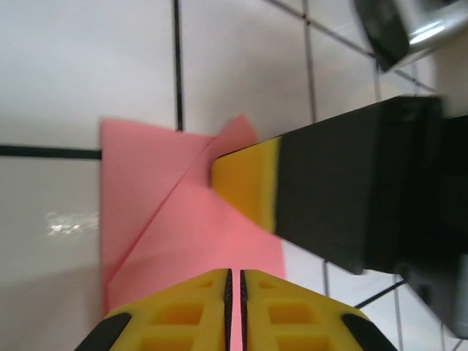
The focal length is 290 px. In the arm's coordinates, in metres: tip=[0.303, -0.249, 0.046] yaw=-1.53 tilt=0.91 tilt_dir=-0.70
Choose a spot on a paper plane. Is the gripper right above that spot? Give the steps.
Paper plane: at (183, 219)
Where the gripper would land: (180, 269)
Gap right in the picture ≈ 0.000 m
Gap up in the picture ≈ 0.021 m
Picture right, in the arm's axes = (cos(yaw), sin(yaw)) = (cos(-1.53), sin(-1.53)) = (0.041, -0.999)
Picture up, in the arm's axes = (-sin(yaw), cos(yaw)) = (0.999, 0.041)
Move = gap right * picture right + gap up * picture up = 0.000 * (0.041, -0.999) + 0.021 * (0.999, 0.041) = (0.021, 0.001) m
Target = tip + move = (0.303, -0.249) + (0.021, 0.001) = (0.324, -0.248) m
Distance to move = sqrt(0.021^2 + 0.001^2) = 0.021 m
Lined up (within 0.02 m)? 0.021 >= 0.02, so no
